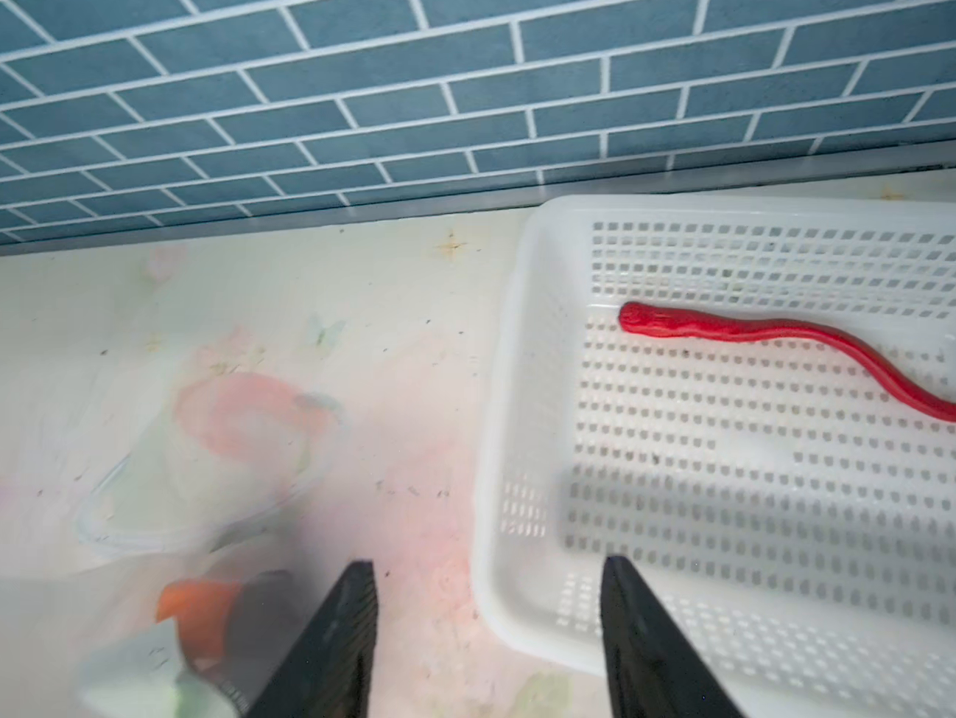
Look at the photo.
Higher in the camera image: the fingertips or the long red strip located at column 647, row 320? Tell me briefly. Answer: In the camera image, the long red strip located at column 647, row 320 appears higher than the fingertips.
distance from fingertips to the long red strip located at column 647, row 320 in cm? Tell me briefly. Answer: 34.0 cm away.
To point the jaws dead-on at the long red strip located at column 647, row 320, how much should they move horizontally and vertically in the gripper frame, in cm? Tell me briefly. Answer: It's 13.9 cm right and 10.9 cm down.
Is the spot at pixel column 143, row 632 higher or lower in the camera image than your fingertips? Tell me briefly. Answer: In the camera image, the spot at pixel column 143, row 632 appears lower than the fingertips.
